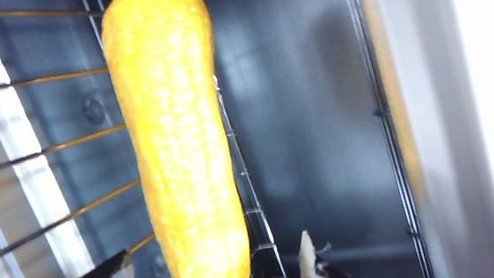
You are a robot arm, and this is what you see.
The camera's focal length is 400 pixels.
What side-to-side motion aligns the claw with the corn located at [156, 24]? (in millimetres) Roughly is fine.
Answer:
19 millimetres left
